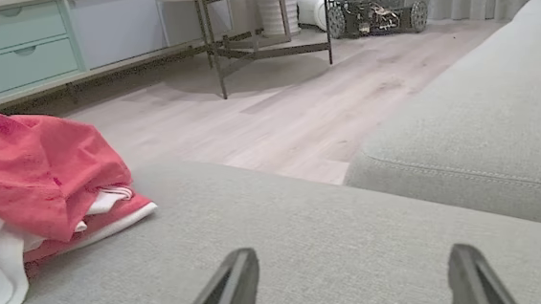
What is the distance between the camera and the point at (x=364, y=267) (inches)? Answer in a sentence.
The distance from the camera to the point at (x=364, y=267) is 12.8 inches.

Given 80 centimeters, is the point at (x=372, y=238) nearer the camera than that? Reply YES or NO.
YES

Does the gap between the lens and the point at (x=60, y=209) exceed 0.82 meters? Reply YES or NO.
NO

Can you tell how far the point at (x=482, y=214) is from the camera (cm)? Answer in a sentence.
The point at (x=482, y=214) is at a depth of 39.8 centimeters.

